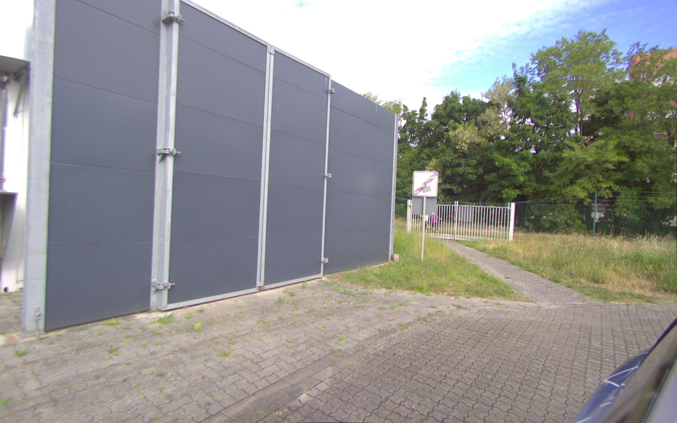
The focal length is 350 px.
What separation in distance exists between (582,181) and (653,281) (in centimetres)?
1762

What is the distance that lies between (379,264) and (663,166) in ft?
70.0

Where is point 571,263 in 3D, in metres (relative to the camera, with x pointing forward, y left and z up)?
(8.70, -5.90, -1.35)

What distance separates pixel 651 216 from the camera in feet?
75.5

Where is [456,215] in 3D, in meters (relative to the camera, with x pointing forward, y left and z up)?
(18.11, -6.35, -0.43)

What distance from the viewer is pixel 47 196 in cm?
340

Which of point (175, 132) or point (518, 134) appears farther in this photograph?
point (518, 134)

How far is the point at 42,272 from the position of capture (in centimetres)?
339

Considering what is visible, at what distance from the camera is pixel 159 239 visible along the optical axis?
14.0 feet

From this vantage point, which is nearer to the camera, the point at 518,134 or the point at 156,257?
the point at 156,257

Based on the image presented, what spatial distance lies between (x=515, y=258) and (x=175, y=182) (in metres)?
10.9

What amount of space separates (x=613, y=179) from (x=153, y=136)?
2600 centimetres

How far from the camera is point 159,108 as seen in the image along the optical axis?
4.21 m

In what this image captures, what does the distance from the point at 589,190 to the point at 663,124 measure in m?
6.56

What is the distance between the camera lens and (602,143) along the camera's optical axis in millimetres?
21778

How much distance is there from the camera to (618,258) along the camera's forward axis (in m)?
9.02

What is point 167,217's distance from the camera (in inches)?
165

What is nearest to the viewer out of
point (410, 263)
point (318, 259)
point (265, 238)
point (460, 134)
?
point (265, 238)

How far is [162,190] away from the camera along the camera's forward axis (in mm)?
4296

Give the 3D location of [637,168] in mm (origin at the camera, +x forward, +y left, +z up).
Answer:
(21259, -18444, 2279)

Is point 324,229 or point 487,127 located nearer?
point 324,229

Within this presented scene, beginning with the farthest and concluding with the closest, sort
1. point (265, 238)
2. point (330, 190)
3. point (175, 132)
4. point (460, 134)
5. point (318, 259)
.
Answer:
point (460, 134)
point (330, 190)
point (318, 259)
point (265, 238)
point (175, 132)

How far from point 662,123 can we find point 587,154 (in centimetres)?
446
